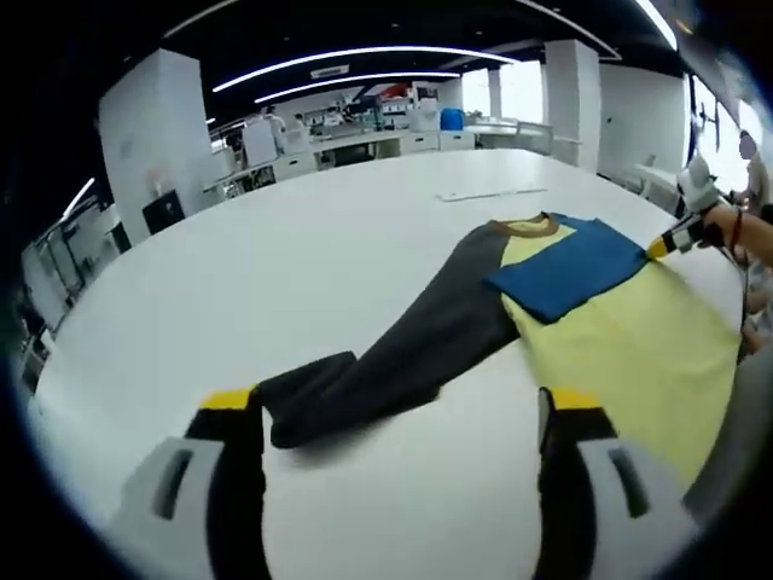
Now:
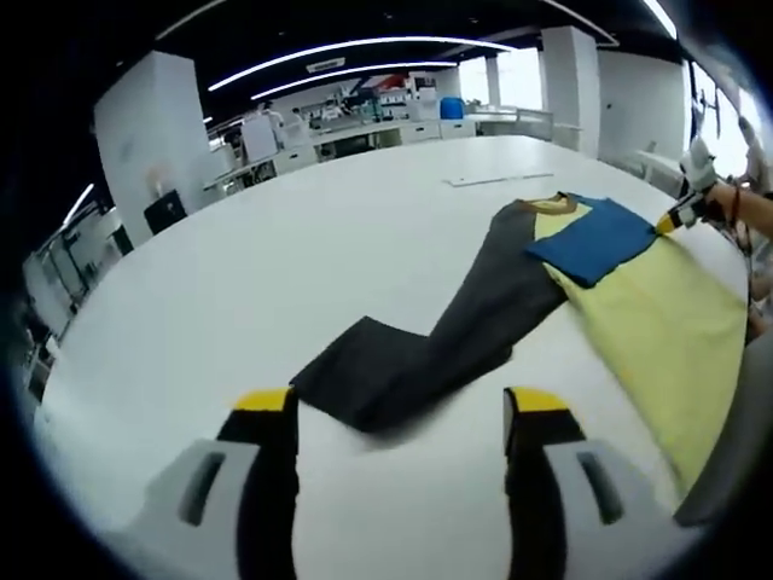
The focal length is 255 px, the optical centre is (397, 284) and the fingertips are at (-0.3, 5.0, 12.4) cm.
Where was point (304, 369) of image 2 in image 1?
[278, 376]
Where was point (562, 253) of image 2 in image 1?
[525, 283]
